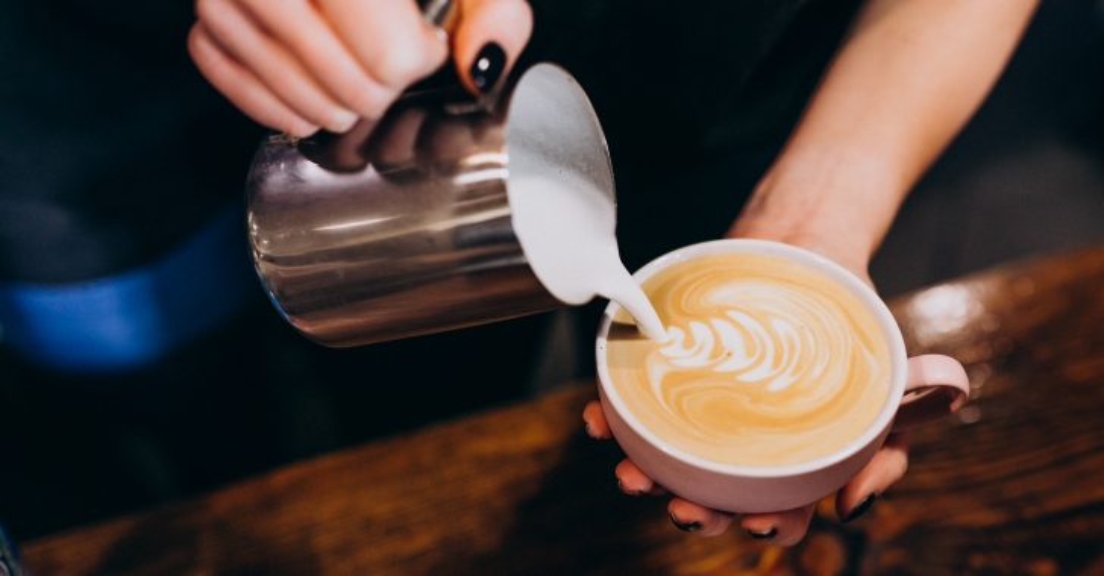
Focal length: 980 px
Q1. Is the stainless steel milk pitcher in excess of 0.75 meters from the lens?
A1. No.

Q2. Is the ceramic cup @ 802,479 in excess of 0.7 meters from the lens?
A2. No.

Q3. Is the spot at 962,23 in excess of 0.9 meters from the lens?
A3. No.

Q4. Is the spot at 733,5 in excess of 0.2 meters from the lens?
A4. Yes.

